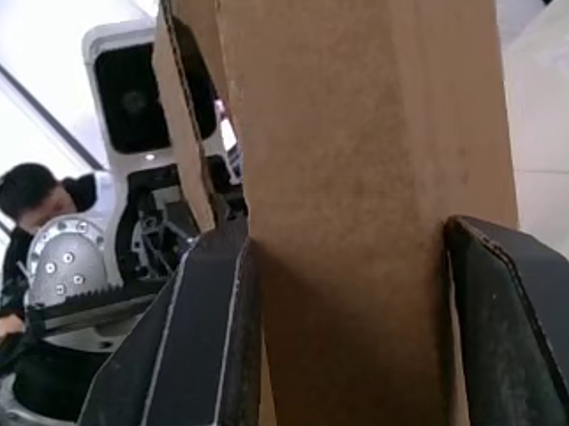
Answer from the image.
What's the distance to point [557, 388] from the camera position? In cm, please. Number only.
6.0

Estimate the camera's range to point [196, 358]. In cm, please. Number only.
6.5

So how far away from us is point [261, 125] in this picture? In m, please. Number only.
0.091

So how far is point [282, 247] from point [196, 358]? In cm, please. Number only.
2.8

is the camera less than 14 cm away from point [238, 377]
Yep

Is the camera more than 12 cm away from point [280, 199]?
Nope

